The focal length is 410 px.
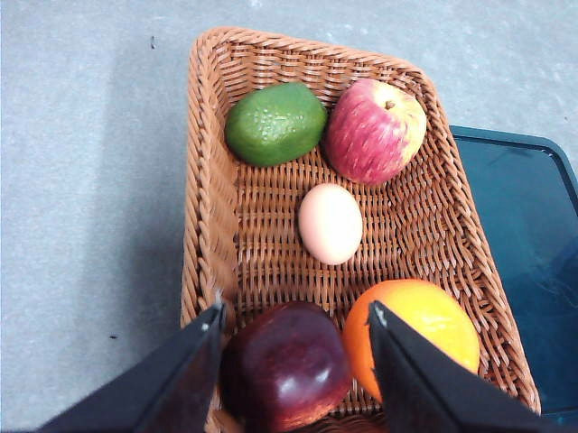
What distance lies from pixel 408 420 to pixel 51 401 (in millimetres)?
213

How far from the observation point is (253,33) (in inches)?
12.22

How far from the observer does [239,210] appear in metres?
0.297

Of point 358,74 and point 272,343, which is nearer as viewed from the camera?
point 272,343

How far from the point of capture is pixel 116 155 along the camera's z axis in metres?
0.303

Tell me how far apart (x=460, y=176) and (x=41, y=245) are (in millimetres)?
288

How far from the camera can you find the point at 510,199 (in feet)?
1.297

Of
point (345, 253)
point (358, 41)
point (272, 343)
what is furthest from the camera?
point (358, 41)

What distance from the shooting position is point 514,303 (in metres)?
0.339

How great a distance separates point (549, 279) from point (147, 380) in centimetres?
37.4

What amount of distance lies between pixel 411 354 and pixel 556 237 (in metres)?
0.365

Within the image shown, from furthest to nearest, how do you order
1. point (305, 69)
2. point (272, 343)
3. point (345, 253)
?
point (305, 69) > point (345, 253) > point (272, 343)

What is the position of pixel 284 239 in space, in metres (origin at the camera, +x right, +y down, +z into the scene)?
(-0.011, 0.017, 0.297)

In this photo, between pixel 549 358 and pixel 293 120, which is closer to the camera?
pixel 293 120

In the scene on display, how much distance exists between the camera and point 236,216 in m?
0.292

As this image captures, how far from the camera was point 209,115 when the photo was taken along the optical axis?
26.6 cm

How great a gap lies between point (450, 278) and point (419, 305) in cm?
6.1

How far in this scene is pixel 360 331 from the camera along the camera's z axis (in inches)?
9.21

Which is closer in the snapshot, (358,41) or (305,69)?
(305,69)

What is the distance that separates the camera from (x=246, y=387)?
7.88 inches

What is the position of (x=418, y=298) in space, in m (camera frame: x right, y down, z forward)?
(0.068, 0.048, 0.238)

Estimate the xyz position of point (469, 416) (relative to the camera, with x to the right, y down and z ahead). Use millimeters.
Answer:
(29, 35, 72)

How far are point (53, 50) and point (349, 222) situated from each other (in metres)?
0.275
